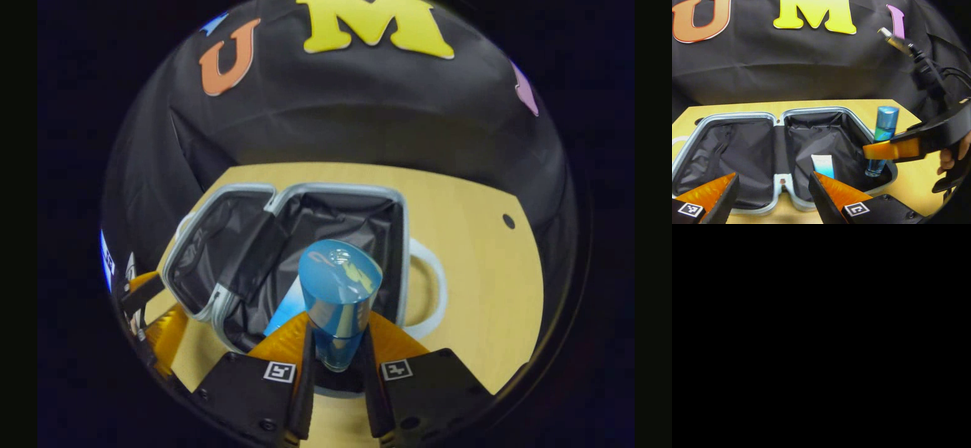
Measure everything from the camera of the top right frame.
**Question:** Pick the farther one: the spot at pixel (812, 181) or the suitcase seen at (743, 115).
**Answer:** suitcase seen at (743, 115)

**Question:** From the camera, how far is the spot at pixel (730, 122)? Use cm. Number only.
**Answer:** 31.3

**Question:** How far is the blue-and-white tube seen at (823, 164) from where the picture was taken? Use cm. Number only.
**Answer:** 29.9

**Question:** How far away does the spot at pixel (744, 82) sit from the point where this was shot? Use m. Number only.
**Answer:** 0.462

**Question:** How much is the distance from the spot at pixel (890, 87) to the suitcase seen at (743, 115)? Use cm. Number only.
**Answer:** 73.5

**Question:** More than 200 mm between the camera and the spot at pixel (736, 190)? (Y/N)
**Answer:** N

